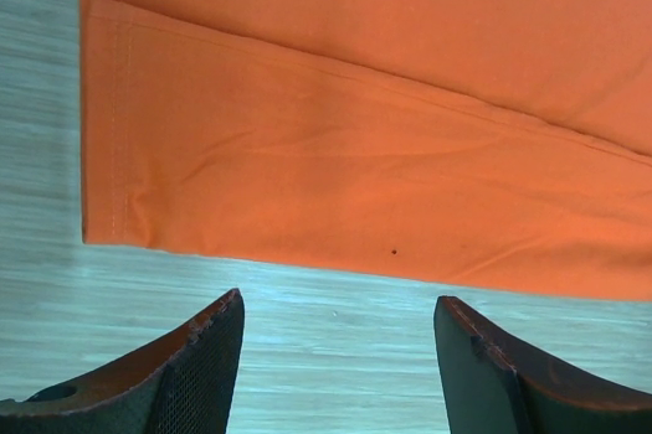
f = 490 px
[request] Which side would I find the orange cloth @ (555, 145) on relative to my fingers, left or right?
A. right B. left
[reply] A.
